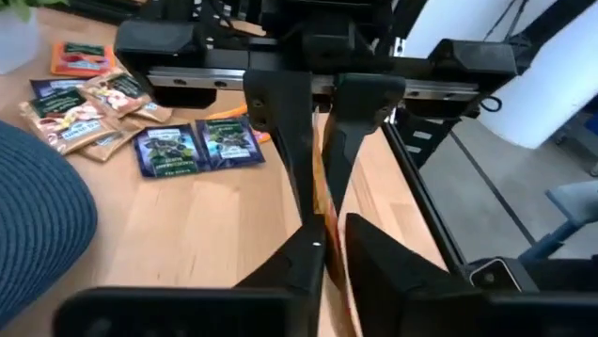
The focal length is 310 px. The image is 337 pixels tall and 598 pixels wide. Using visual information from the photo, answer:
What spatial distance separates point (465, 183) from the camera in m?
1.89

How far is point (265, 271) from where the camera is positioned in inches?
2.49

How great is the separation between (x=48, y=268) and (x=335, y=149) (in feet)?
0.70

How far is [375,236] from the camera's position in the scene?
8.2 centimetres

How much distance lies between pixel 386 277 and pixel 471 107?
0.495 feet

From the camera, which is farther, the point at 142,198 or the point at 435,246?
the point at 435,246

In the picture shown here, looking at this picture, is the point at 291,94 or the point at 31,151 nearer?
the point at 291,94

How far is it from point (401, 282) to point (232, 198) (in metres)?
0.27

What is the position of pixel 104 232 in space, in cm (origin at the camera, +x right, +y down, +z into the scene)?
(-15.9, 5.2, 24.9)

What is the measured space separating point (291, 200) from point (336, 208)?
19.8 centimetres

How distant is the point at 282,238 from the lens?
0.30 meters

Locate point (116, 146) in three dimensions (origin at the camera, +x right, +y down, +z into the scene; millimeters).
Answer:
(-182, -22, 303)

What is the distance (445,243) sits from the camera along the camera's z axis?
0.36 meters

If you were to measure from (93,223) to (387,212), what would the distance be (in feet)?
0.99

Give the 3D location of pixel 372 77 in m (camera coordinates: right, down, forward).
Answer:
(0.034, -0.042, 0.139)

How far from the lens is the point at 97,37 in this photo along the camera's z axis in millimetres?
436

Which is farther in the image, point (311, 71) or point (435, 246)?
point (435, 246)

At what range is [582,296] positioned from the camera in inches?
1.40

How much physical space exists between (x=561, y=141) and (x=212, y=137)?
3.55m

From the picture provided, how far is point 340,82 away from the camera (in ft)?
0.46

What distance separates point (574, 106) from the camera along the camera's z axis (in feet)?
7.70

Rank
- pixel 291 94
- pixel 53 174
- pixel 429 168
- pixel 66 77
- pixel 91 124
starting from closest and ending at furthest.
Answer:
pixel 291 94 → pixel 53 174 → pixel 91 124 → pixel 66 77 → pixel 429 168

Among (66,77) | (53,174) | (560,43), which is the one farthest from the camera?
(560,43)
